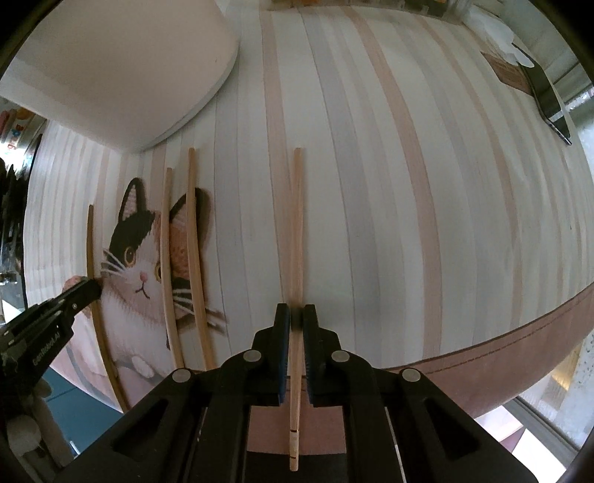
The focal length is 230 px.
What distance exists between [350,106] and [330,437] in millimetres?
219

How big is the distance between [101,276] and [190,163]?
0.422ft

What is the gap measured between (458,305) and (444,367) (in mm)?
40

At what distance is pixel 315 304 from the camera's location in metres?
0.12

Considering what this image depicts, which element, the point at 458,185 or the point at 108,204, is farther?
the point at 108,204

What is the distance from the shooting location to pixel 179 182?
137 mm

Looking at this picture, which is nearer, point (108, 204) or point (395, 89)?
point (395, 89)

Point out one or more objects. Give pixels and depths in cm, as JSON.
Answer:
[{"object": "pale chopstick", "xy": [296, 223], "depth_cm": 12.3}]

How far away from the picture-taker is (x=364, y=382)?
0.202ft

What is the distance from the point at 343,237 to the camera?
0.394 ft

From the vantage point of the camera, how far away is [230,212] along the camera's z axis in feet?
0.43

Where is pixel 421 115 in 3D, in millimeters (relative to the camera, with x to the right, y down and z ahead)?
(83, -90, 115)

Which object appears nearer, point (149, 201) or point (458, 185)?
point (458, 185)

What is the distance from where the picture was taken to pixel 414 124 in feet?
0.38

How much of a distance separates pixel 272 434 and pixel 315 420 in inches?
1.27

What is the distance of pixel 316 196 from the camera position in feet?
0.40

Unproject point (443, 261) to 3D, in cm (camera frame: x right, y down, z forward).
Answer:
(8.5, 0.5, 11.2)

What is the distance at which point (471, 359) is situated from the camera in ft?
0.35
